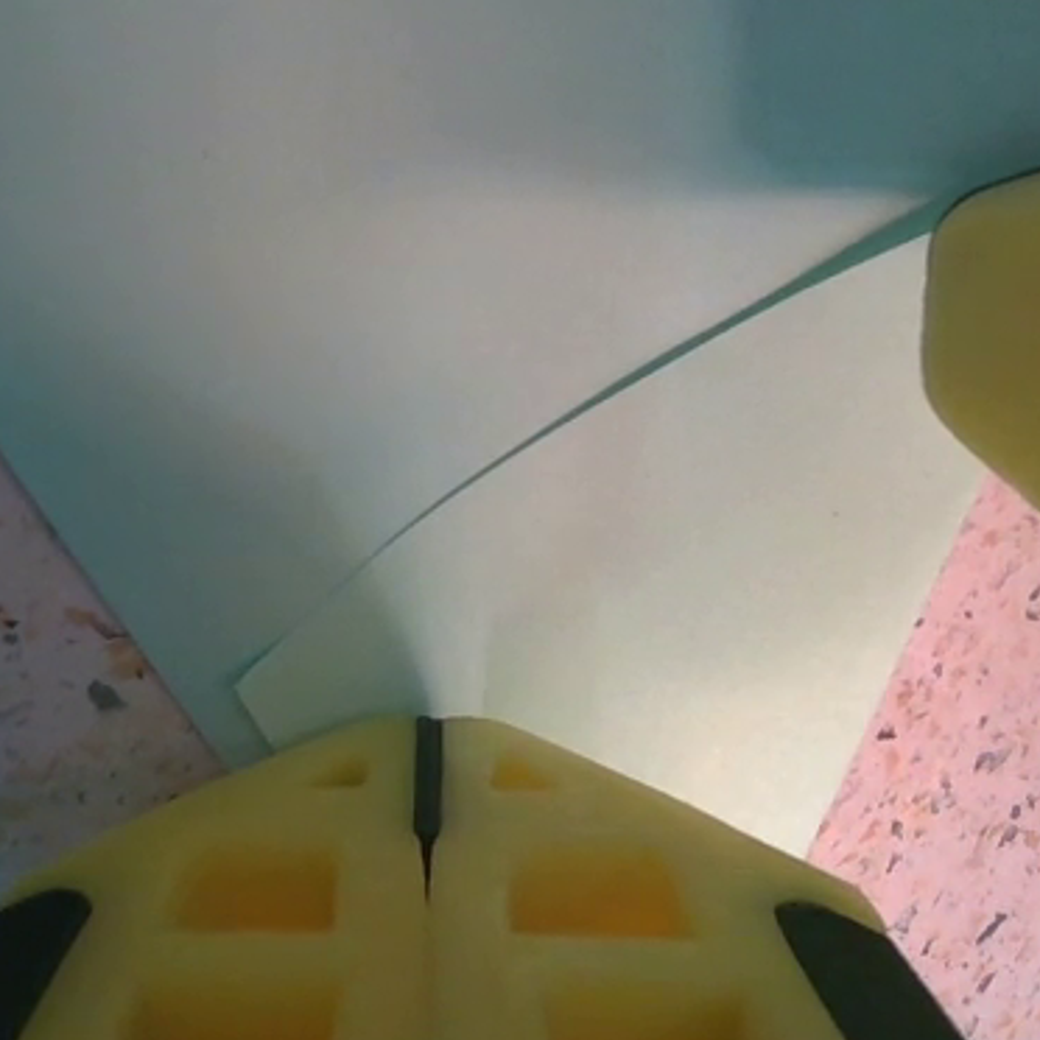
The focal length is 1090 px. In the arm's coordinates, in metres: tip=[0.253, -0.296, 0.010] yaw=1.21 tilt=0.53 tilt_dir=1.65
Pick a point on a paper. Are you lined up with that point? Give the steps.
Paper: at (294, 90)
Going straight down, the gripper lands at: (418, 760)
Offset right in the picture ≈ -0.009 m
Offset up in the picture ≈ 0.056 m
Picture right, in the arm's axes = (cos(yaw), sin(yaw)) = (cos(1.21), sin(1.21)) = (0.353, 0.936)
Picture up, in the arm's axes = (-sin(yaw), cos(yaw)) = (-0.936, 0.353)
Move = offset right × picture right + offset up × picture up = -0.009 × (0.353, 0.936) + 0.056 × (-0.936, 0.353) = (-0.056, 0.011) m
Target = tip + move = (0.253, -0.296) + (-0.056, 0.011) = (0.197, -0.285) m
Length of the move = √((-0.056)² + 0.011²) = 0.057 m
Lined up (within 0.02 m)? 0.057 ≥ 0.02, so no
